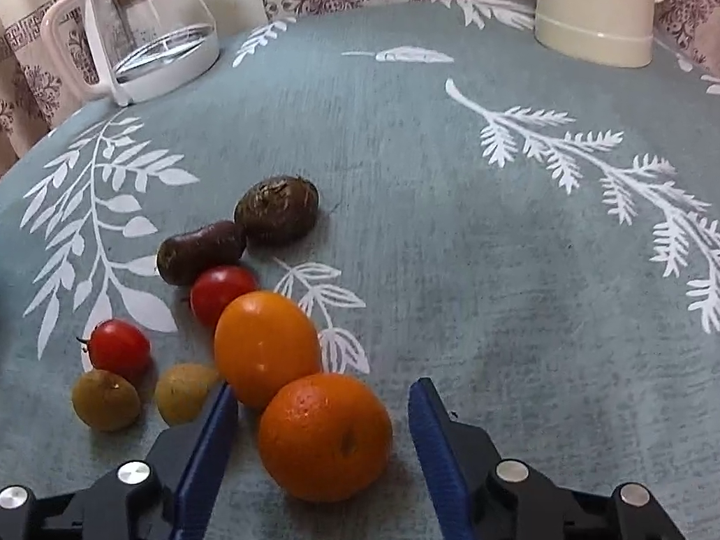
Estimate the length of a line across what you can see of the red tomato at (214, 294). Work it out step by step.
Actual size ≈ 2.8 cm
Endpoints: (194, 313), (244, 268)
Size in pixels = √((244 - 194)² + (313 - 268)²) = 67 px
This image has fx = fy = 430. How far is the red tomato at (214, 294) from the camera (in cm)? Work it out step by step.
Depth = focal length × actual size / size in pixels = 430 × 2.8 / 67 = 18.0 cm
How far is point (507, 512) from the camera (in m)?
0.07
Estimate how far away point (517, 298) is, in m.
0.16
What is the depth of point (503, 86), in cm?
27.2
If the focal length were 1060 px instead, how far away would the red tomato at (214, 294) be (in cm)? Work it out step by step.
Depth = focal length × actual size / size in pixels = 1060 × 2.8 / 67 = 44.3 cm
